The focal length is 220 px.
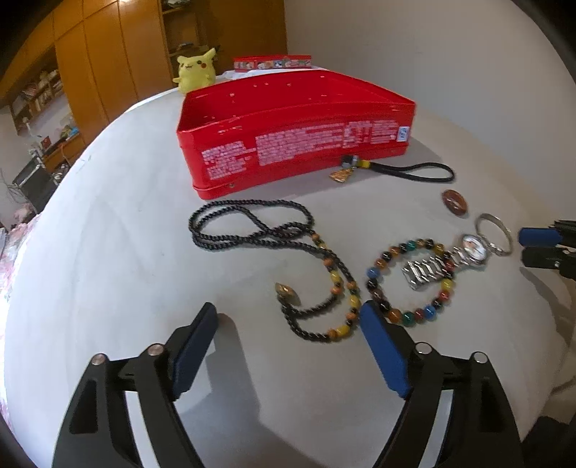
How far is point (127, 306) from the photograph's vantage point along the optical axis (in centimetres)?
12.0

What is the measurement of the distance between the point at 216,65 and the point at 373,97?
2637 millimetres

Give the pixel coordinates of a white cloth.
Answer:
[259, 72]

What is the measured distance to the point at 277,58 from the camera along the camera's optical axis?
57.2 centimetres

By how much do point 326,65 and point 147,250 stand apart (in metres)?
2.12

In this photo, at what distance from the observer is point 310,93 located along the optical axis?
0.33 metres

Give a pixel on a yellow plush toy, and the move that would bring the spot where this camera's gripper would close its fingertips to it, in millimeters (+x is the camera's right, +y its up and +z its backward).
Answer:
[196,68], offset (-281, 580, -345)

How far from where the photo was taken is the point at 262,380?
0.09 m

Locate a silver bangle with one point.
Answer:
(493, 234)

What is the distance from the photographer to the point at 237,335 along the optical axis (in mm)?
110

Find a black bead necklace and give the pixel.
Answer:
[252, 230]

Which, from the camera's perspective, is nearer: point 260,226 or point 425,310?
point 425,310

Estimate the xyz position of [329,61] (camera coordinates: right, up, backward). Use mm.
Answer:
(359, 1600, -1394)

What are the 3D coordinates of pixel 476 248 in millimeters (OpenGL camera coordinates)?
(150, -3, -128)

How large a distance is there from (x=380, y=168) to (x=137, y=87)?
226.9 cm

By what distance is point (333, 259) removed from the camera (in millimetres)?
135

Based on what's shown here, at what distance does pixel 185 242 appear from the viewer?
6.02 inches

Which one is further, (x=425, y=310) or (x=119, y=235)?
(x=119, y=235)

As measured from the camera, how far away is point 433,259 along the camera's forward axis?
0.419 feet

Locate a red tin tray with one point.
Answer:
(288,144)

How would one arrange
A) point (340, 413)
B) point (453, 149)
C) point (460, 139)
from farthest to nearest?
point (460, 139) > point (453, 149) > point (340, 413)

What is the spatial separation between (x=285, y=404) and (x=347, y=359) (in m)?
0.04

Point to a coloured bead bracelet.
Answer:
(406, 281)
